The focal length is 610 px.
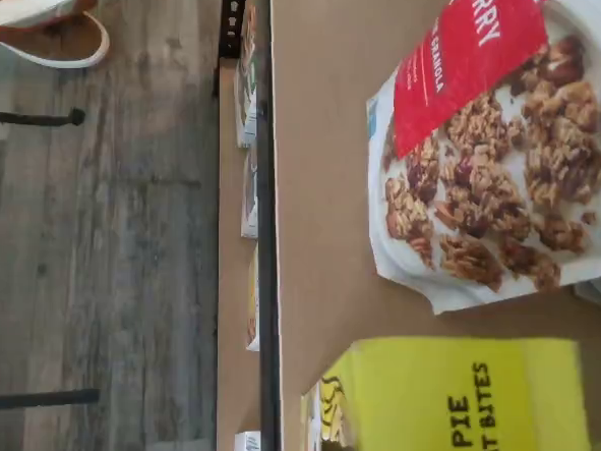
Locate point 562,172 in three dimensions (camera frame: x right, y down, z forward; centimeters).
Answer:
(8.0, -1.6, 18.8)

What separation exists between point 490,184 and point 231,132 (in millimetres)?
861

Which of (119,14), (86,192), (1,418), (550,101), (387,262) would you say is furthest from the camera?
(119,14)

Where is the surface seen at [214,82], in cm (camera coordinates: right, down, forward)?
(-15.8, -26.0, 112.7)

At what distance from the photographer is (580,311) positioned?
1.004 feet

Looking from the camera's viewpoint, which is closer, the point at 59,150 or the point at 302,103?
the point at 302,103

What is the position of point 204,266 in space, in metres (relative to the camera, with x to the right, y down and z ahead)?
(-0.161, 0.068, 1.030)

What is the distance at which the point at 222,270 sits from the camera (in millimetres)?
960

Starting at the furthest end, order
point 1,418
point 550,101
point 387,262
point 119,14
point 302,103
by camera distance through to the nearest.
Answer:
point 119,14
point 1,418
point 302,103
point 387,262
point 550,101

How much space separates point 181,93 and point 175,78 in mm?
32

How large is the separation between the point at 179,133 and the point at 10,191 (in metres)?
0.293

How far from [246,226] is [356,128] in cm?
63.1

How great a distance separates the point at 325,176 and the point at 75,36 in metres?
0.916

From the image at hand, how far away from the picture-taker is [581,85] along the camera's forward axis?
0.592ft

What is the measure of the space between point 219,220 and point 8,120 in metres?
0.412

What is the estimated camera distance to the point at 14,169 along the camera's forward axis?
40.76 inches

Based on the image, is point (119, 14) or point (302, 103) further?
point (119, 14)

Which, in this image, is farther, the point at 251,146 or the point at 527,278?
the point at 251,146

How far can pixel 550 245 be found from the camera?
204 millimetres

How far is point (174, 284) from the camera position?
3.315 ft

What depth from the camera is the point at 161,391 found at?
0.950 meters

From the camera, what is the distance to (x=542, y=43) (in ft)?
0.639

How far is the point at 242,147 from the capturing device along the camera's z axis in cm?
102.1
